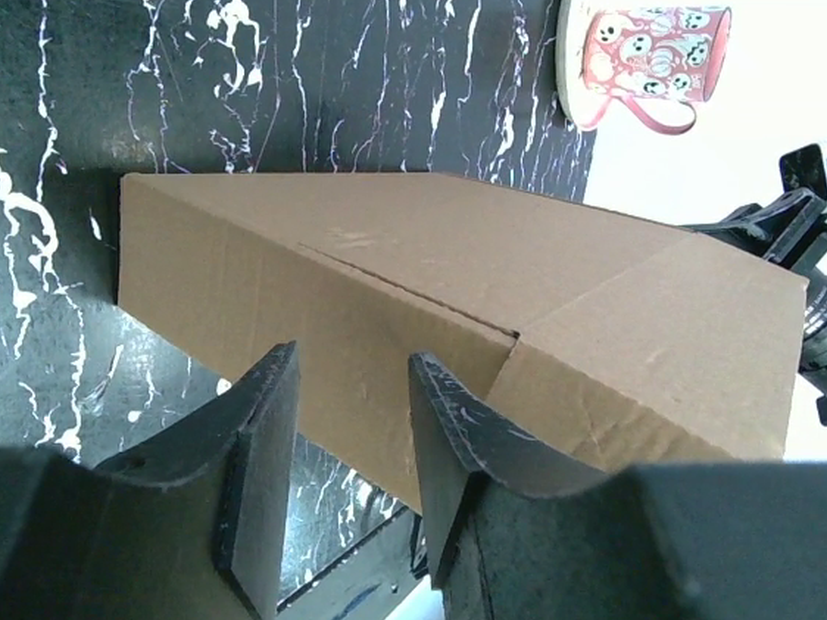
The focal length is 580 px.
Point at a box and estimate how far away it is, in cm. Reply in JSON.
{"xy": [634, 340], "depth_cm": 15.3}
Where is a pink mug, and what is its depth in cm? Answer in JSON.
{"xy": [645, 53], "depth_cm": 55.1}
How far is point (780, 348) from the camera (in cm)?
17.6
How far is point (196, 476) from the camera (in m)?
0.061
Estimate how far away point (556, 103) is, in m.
0.591
